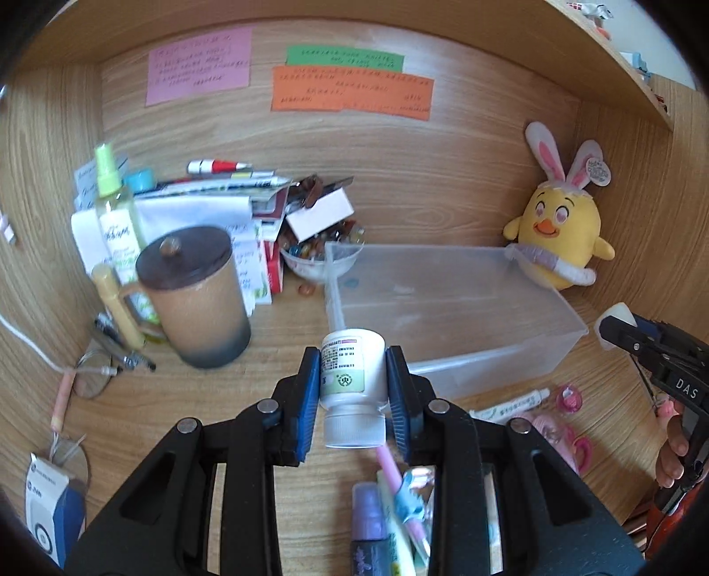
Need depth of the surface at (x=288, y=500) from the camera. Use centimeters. Around 14.7 centimeters
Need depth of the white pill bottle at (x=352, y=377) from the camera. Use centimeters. Around 10.0 centimeters
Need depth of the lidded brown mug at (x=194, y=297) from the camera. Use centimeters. Around 17.9 centimeters
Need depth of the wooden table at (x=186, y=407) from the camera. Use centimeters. Around 19.4 centimeters
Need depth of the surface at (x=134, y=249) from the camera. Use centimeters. Around 18.1 centimeters
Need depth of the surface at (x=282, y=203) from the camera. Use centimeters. Around 27.7 centimeters
